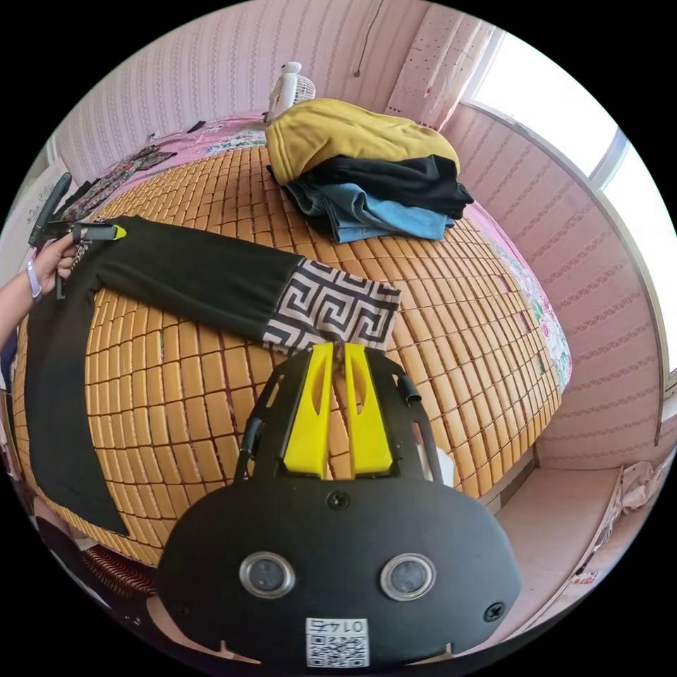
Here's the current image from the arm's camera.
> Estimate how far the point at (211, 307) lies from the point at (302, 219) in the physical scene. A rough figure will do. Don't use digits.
six inches
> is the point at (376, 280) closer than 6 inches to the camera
no
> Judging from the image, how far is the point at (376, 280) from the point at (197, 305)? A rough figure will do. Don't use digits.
seven inches
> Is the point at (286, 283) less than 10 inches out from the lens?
yes
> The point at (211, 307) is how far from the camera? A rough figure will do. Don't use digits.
six inches
